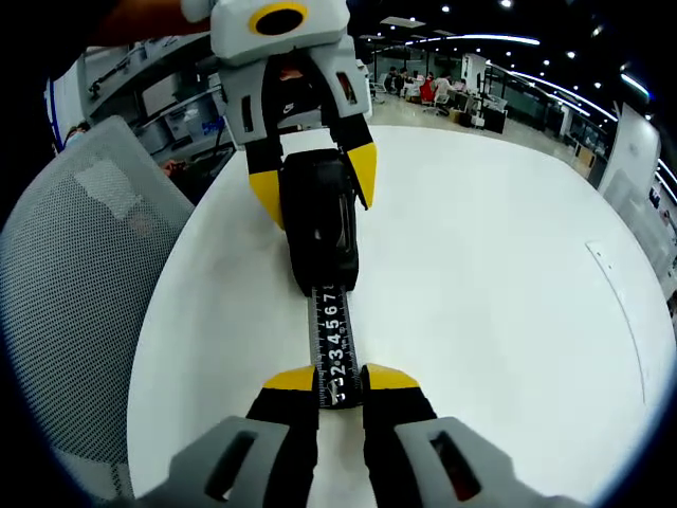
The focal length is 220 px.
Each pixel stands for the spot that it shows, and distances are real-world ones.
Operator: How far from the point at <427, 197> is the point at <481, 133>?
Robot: 4.170 m.
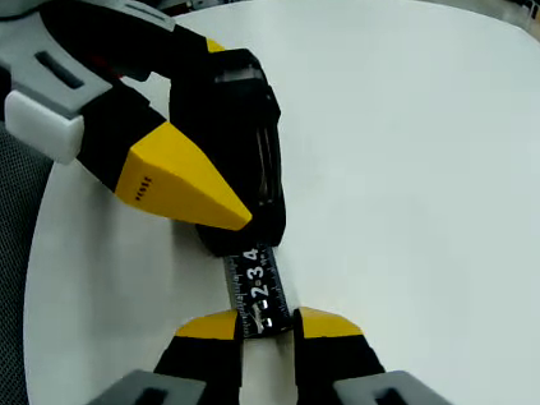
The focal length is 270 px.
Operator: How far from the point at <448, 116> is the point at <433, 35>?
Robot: 0.225 m.
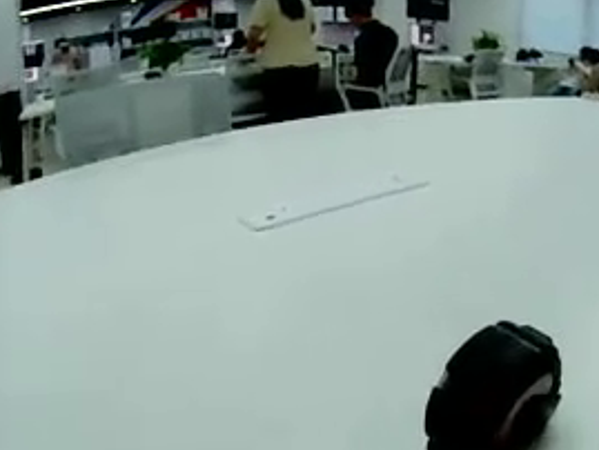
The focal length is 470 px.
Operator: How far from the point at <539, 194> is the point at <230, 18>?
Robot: 6.676 m.
